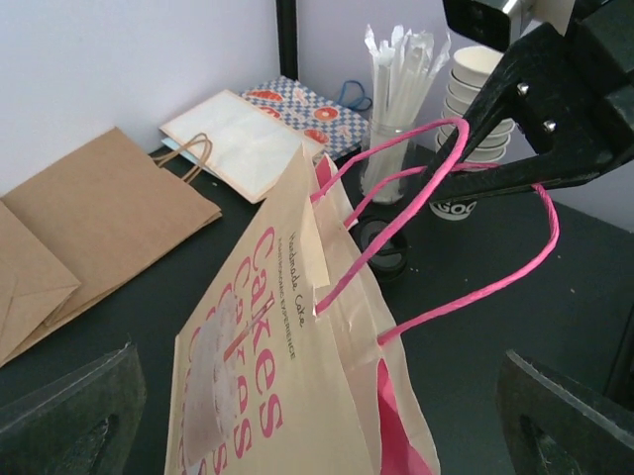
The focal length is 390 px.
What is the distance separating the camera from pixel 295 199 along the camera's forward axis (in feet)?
0.779

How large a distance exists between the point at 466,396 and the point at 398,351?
0.823 ft

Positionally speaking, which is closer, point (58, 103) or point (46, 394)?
point (46, 394)

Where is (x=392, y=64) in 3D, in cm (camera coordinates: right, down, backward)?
(8.6, -20.4, -45.0)

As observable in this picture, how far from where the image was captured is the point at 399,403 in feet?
0.543

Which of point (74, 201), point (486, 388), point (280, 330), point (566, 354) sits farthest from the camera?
point (74, 201)

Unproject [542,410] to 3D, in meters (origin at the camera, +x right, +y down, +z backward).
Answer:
(0.045, 0.034, -0.077)

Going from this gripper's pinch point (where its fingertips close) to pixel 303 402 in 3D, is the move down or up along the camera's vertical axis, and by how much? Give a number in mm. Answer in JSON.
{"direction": "down", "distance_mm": 39}

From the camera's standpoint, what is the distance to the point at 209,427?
0.829 ft

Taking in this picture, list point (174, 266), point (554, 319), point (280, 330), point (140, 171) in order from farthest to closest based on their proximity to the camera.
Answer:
point (140, 171), point (174, 266), point (554, 319), point (280, 330)

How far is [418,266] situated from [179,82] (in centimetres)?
52.1

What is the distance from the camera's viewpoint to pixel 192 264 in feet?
1.626

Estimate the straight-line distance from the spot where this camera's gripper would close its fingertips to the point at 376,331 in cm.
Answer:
9.3

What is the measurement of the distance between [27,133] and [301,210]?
0.525 meters

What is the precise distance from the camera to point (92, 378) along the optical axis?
77 millimetres

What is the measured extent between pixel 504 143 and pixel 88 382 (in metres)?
0.499

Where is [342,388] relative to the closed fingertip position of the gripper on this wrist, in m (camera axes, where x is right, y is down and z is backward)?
(0.009, 0.026, -0.059)

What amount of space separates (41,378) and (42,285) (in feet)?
0.340

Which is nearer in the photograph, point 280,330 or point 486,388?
point 280,330

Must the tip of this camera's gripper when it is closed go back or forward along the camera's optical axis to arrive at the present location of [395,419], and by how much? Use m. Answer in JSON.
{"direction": "forward", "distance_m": 0.065}

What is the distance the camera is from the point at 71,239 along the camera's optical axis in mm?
508

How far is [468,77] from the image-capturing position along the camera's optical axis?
0.422 metres

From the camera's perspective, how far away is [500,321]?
44.1 cm

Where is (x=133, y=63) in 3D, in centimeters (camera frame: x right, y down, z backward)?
(-29.1, -27.8, -60.6)

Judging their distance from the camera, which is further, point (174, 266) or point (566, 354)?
point (174, 266)

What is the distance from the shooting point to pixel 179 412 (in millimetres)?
325

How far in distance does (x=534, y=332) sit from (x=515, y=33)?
33.7 cm
